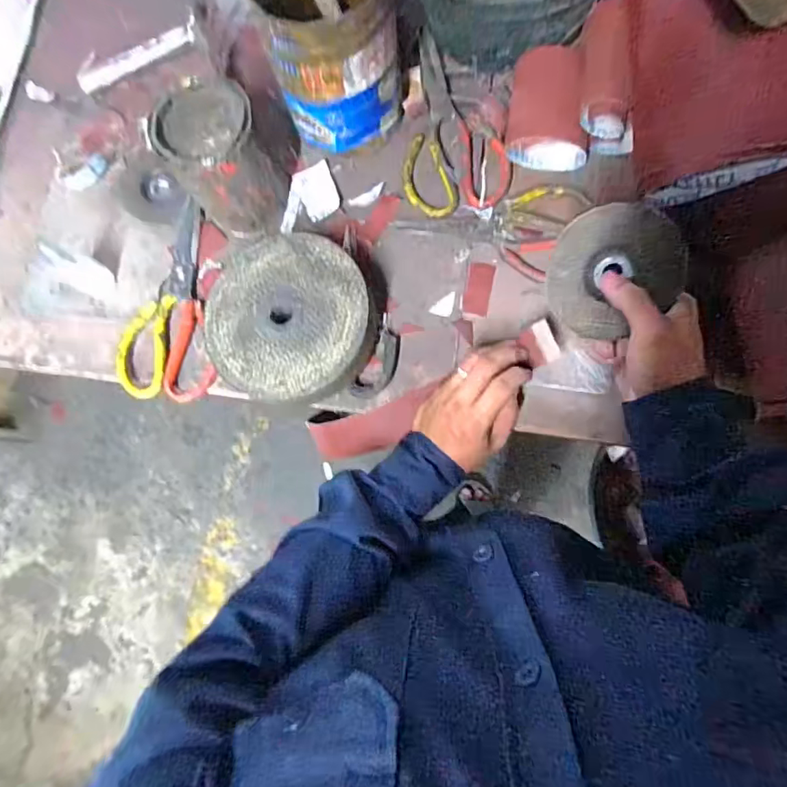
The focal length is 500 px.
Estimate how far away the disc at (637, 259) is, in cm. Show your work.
Endpoints: (546, 271), (687, 271)
Real span ~ 10.5 cm
Span in the image = 687 - 546 = 141 px
Distance from the camera = focal length * real span / span in the image = 500 * 10.5 / 141 = 37.2 cm
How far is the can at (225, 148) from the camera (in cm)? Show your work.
Endpoints: (184, 86), (254, 236)
Real span ~ 16.3 cm
Span in the image = sqrt((254 - 184)**2 + (236 - 86)**2) = 166 px
Distance from the camera = focal length * real span / span in the image = 500 * 16.3 / 166 = 49.1 cm
